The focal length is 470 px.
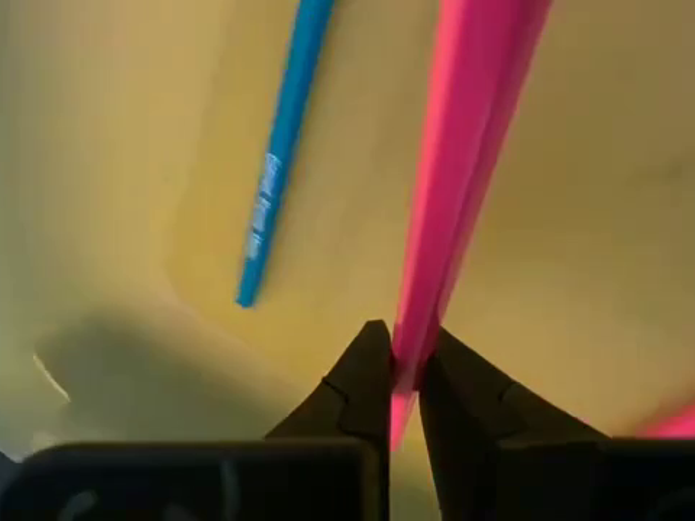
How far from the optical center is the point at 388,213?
129mm

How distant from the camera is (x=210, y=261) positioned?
16.4 centimetres

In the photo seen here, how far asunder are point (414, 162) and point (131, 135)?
90 mm

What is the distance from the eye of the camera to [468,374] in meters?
0.077

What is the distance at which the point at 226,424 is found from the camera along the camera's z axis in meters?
0.187

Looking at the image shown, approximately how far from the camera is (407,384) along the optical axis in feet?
0.304

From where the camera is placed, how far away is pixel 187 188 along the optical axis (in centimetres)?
15.0

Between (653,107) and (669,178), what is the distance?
0.64 inches

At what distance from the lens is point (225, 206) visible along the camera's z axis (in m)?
0.149

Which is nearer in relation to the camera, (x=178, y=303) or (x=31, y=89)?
(x=31, y=89)

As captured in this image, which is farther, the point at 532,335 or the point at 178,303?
the point at 178,303

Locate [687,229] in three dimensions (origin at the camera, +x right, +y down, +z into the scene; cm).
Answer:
(7.6, -0.7, 10.2)

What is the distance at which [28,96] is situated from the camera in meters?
0.153

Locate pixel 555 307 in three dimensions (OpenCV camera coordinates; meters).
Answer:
(0.056, 0.013, 0.125)

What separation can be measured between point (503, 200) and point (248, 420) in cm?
13.5

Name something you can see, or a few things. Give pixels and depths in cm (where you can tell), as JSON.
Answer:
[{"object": "blue pencil", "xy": [281, 152], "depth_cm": 13.0}, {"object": "pink pencil", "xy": [465, 159]}]

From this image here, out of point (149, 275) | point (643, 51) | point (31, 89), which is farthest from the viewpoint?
point (149, 275)

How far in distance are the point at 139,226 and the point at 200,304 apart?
0.036m
